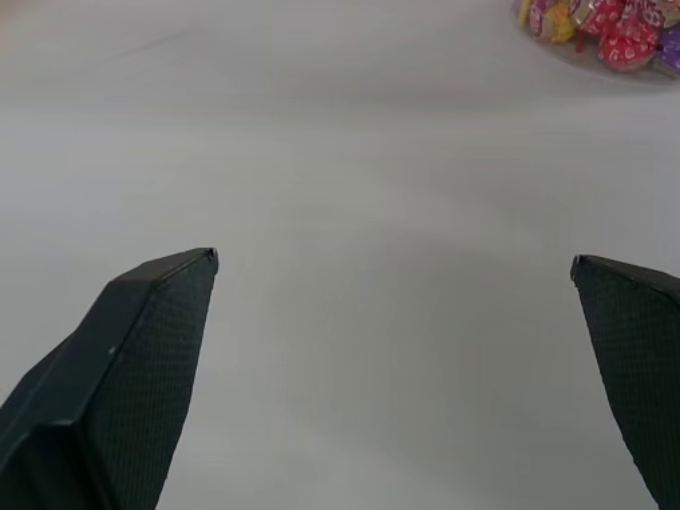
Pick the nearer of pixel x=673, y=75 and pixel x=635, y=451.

Pixel x=635, y=451

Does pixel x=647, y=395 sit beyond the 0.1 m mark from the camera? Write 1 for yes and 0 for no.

0

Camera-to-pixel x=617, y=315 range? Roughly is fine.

0.09 m

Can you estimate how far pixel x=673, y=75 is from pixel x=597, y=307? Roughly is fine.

0.23 m

